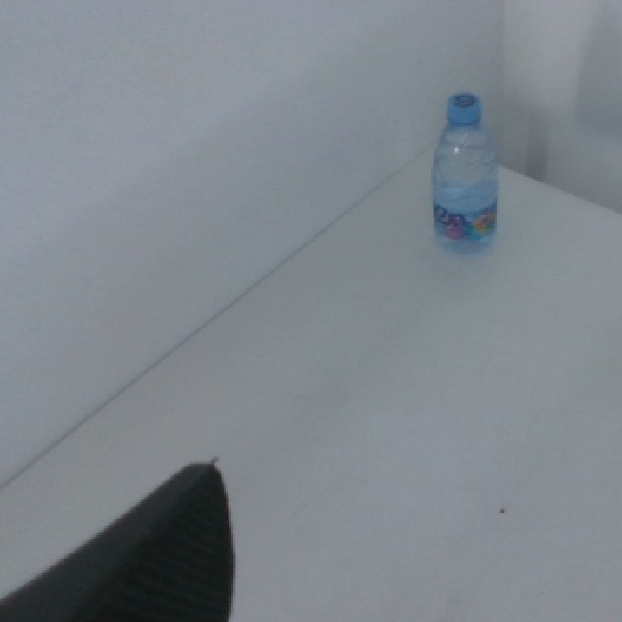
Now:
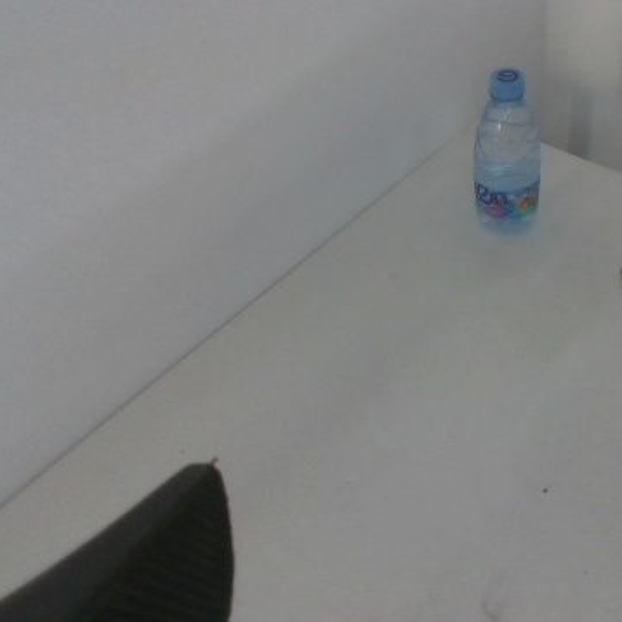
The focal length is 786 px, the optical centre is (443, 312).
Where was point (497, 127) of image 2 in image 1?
[455, 150]
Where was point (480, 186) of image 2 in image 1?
[438, 208]
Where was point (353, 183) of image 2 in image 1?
[312, 204]
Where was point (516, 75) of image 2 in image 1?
[473, 100]
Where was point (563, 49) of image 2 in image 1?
[520, 75]
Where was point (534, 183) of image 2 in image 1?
[491, 205]
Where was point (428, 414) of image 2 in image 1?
[385, 435]
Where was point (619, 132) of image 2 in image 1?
[575, 157]
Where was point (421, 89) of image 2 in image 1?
[380, 112]
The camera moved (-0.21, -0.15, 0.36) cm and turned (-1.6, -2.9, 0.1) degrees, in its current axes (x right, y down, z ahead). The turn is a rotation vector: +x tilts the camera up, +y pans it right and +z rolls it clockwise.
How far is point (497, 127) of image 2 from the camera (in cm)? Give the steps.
Match in image 1: (455, 150)
Lens distortion: small
Corrected for the turn = (455, 150) rotated by (1.6, 2.9, -0.1) degrees = (495, 127)
Parallax in x = 495 - 497 = -2 px, too small to triangulate
Estimated depth: about 71.0 cm
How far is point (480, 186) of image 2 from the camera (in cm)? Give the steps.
Match in image 1: (438, 208)
Lens distortion: small
Corrected for the turn = (438, 208) rotated by (1.6, 2.9, -0.1) degrees = (478, 185)
Parallax in x = 478 - 480 = -2 px, too small to triangulate
Estimated depth: about 76.9 cm
